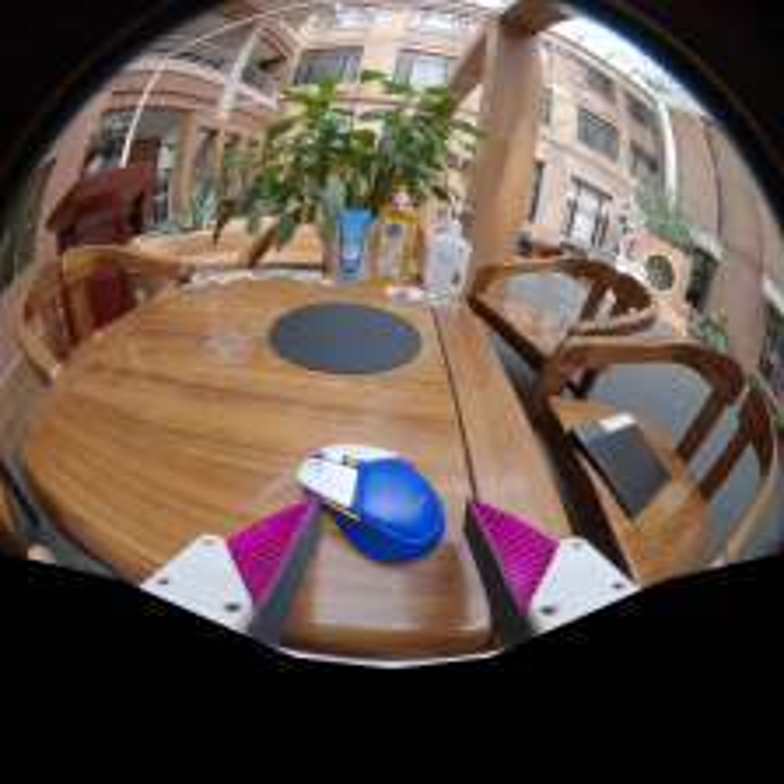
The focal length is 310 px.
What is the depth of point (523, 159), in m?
1.182
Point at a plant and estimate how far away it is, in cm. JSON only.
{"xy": [316, 162], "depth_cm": 78.6}
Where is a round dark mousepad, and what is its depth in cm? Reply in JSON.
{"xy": [327, 337], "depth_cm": 39.6}
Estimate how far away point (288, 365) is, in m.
0.337
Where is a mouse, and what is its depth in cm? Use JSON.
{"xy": [376, 498], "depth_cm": 17.6}
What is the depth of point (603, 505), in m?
0.417
